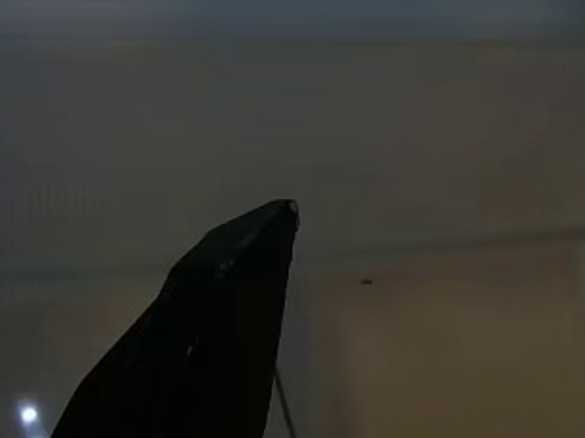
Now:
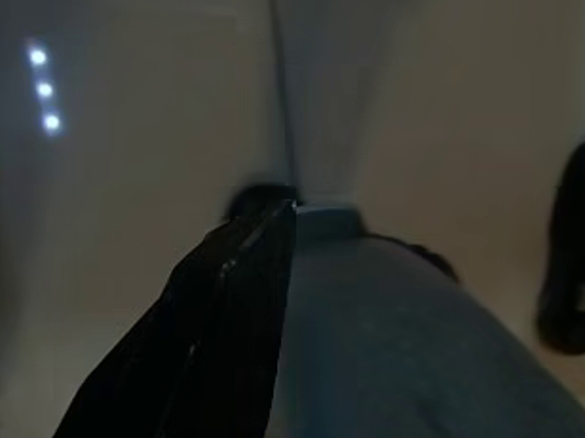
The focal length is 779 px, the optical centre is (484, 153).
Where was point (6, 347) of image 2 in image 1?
out of view
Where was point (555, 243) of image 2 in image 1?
out of view
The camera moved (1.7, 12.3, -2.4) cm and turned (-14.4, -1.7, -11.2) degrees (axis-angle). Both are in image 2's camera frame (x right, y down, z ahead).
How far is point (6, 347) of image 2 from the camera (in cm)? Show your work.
Same point in image 1: out of view, so can't triangulate
Estimated depth: about 58.6 cm
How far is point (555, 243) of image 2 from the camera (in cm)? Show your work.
Same point in image 1: out of view, so can't triangulate
Estimated depth: about 74.9 cm
